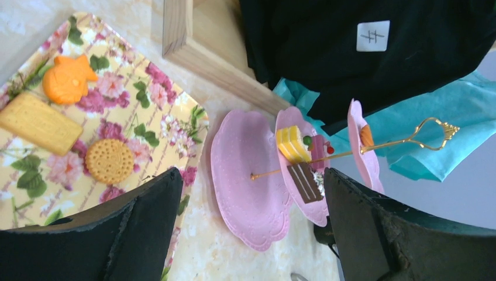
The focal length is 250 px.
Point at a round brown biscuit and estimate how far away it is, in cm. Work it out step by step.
Position in the image: (109, 159)
Endpoints: (109, 139), (109, 184)
Apparent size = 184 − 139 = 45 px
Real size ≈ 4.6 cm
Depth = focal length × real size / apparent size = 250 × 4.6 / 45 = 25.6 cm
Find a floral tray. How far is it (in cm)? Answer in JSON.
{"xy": [137, 109], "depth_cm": 31.2}
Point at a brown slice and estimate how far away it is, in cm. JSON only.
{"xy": [300, 172], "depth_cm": 38.1}
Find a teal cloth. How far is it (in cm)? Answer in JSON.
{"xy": [460, 103], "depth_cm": 50.2}
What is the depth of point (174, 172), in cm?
13.6
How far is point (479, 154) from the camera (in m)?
0.661
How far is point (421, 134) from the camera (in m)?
0.496
